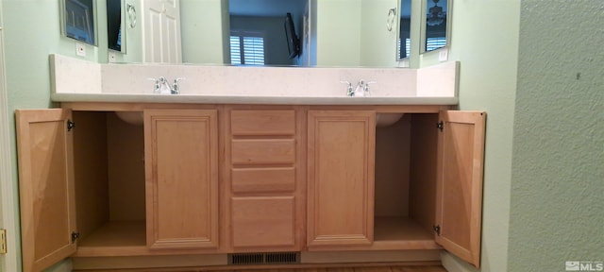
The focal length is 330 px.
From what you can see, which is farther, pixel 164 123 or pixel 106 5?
pixel 106 5

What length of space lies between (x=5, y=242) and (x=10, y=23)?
84 centimetres

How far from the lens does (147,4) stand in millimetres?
2059

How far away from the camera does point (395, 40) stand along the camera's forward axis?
217cm

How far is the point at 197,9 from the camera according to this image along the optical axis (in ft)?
6.79

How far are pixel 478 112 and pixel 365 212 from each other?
2.24ft

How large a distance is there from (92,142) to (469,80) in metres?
1.97

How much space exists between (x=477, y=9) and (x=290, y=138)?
3.30 feet

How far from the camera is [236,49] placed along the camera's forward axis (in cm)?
208

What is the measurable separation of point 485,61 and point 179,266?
171 centimetres

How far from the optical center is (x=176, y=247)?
1.55 metres

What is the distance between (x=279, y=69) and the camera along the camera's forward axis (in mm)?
2080

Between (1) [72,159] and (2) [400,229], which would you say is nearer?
(1) [72,159]

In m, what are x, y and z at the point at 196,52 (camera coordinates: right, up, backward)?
(-0.66, 0.52, -2.06)

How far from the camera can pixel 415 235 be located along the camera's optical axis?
1767 mm

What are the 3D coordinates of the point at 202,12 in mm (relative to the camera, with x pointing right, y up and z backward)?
(-626, 775, -2070)

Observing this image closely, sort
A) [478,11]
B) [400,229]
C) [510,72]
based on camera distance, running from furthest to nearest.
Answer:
[400,229] → [478,11] → [510,72]

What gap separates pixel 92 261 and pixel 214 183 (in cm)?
74

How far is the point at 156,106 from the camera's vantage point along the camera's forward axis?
1495 millimetres

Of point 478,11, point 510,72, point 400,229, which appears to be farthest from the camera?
point 400,229

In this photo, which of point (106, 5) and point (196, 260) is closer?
point (196, 260)

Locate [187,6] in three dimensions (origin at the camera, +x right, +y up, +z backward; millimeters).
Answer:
(-719, 813, -2062)

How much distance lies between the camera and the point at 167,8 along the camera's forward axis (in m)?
2.07
